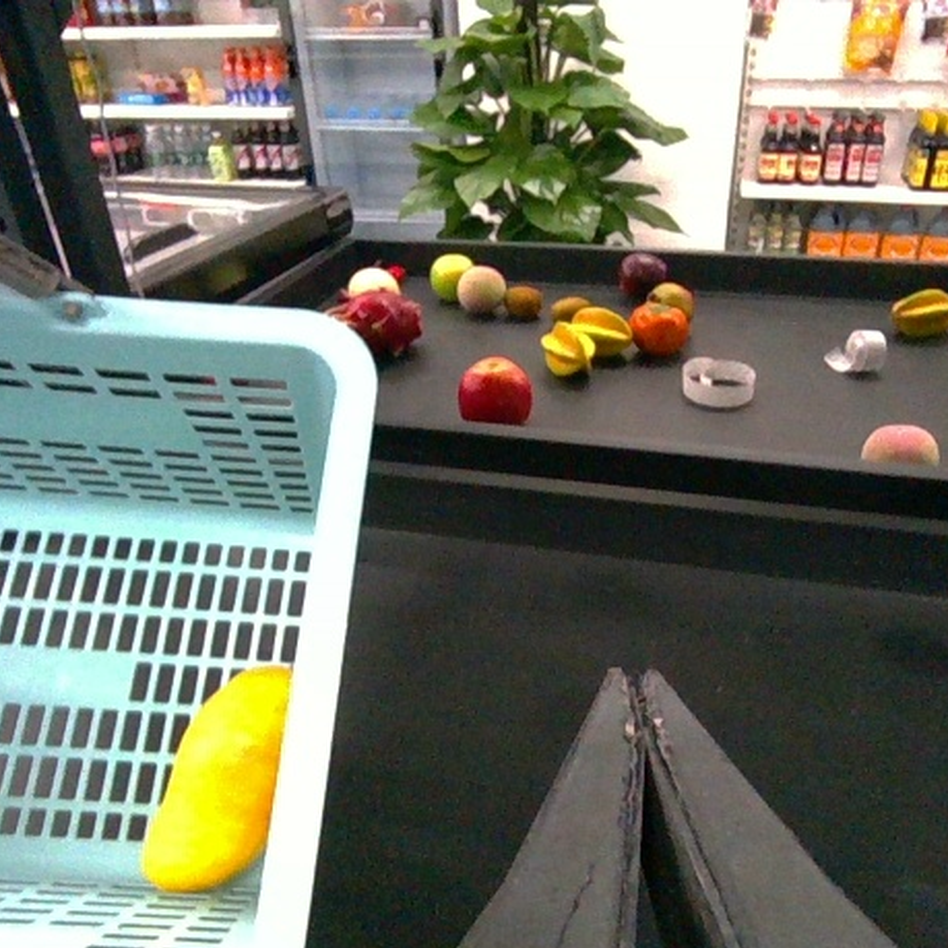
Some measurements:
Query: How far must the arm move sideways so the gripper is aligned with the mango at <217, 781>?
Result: Just about 18.0 centimeters left.
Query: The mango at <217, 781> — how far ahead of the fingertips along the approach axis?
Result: It's 22.0 centimeters.
